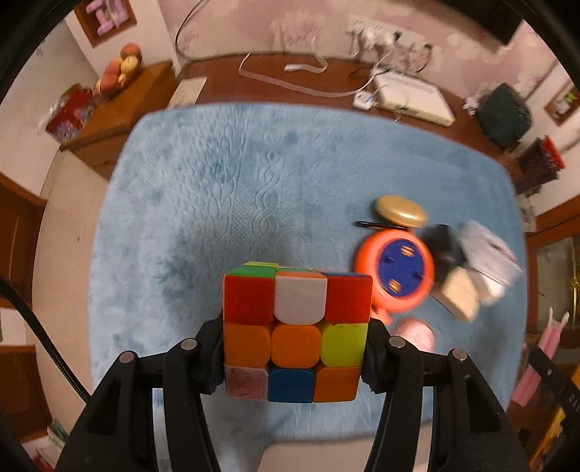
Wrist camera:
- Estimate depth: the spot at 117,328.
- 7.4 inches
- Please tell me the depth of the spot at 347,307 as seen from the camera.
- 2.9 inches
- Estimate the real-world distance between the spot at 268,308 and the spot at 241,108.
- 10.8 inches
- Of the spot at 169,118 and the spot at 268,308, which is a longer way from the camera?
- the spot at 169,118
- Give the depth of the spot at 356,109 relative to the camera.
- 24.5 inches
